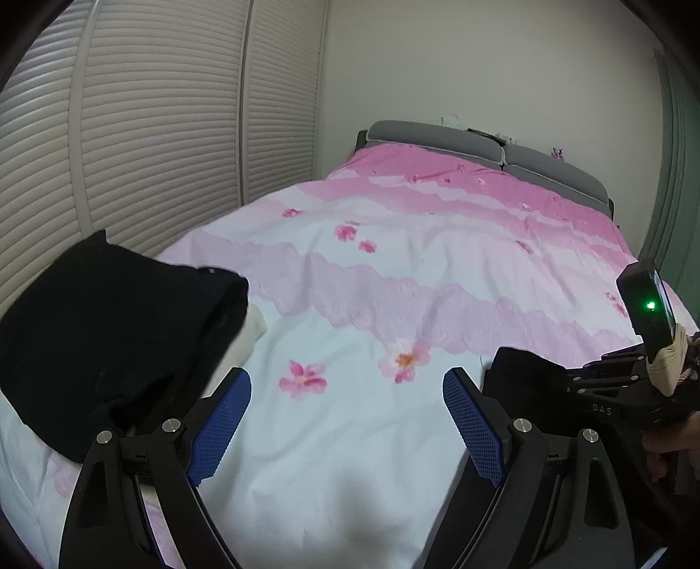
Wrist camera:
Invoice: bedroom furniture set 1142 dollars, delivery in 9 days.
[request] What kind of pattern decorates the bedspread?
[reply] It has pink flowers and wavy-edged bands of colour on a pale background.
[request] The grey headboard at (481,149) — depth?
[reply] 1.337 m
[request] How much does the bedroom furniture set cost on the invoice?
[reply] 1142 dollars
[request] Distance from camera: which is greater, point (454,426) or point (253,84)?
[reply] point (253,84)
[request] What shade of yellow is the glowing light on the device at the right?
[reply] The glowing light is green, not yellow.
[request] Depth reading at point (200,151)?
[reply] 0.956 m
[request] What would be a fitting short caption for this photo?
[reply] A robot gripper's view of a bedroom, with dark fabric lying on a pastel bedspread.
